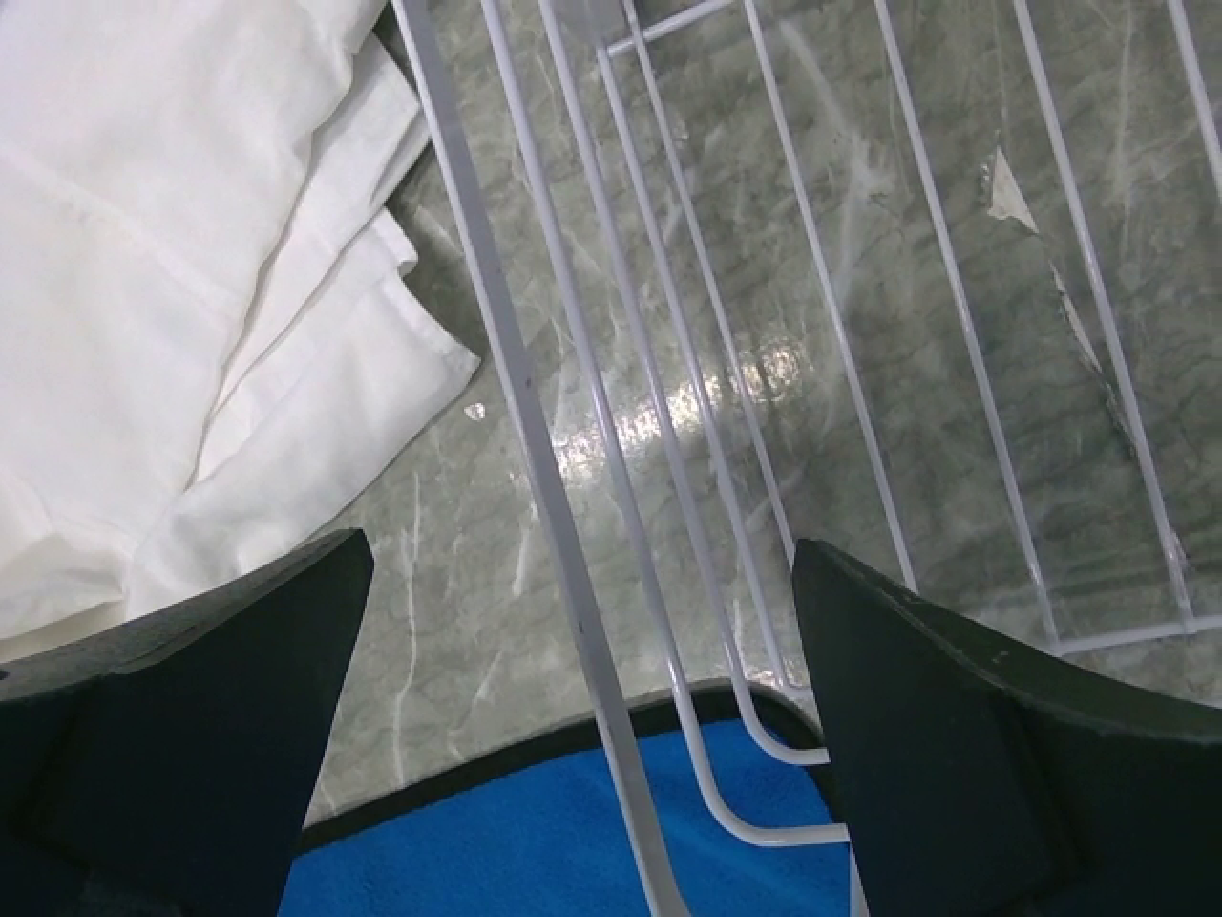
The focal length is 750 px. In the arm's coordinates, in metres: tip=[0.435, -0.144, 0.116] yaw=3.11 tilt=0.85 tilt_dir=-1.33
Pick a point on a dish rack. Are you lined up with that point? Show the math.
Dish rack: at (608, 27)
Where the gripper would land, going straight down: (578, 552)
Offset right in the picture ≈ -0.025 m (measured parallel to the ground, though from here the point appears right of the landing spot)
Offset up in the picture ≈ 0.149 m
Picture right, in the arm's axes = (cos(yaw), sin(yaw)) = (cos(3.11), sin(3.11)) = (-1.000, 0.032)
Picture up, in the arm's axes = (-sin(yaw), cos(yaw)) = (-0.032, -1.000)
Move = offset right * picture right + offset up * picture up = -0.025 * (-1.000, 0.032) + 0.149 * (-0.032, -1.000) = (0.020, -0.150) m
Goal = tip + move = (0.435, -0.144) + (0.020, -0.150) = (0.455, -0.294) m
Length of the move = sqrt(0.020^2 + (-0.150)^2) = 0.151 m
Lined up (within 0.02 m)? 0.151 >= 0.02, so no
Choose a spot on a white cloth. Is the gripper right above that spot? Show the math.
White cloth: at (222, 358)
Where the gripper would land, going straight down: (578, 552)
Offset right in the picture ≈ -0.171 m
Offset up in the picture ≈ 0.047 m
Picture right, in the arm's axes = (cos(yaw), sin(yaw)) = (cos(3.11), sin(3.11)) = (-1.000, 0.032)
Picture up, in the arm's axes = (-sin(yaw), cos(yaw)) = (-0.032, -1.000)
Move = offset right * picture right + offset up * picture up = -0.171 * (-1.000, 0.032) + 0.047 * (-0.032, -1.000) = (0.169, -0.052) m
Goal = tip + move = (0.435, -0.144) + (0.169, -0.052) = (0.604, -0.196) m
Length of the move = sqrt(0.169^2 + (-0.052)^2) = 0.177 m
Lined up (within 0.02 m)? 0.177 >= 0.02, so no
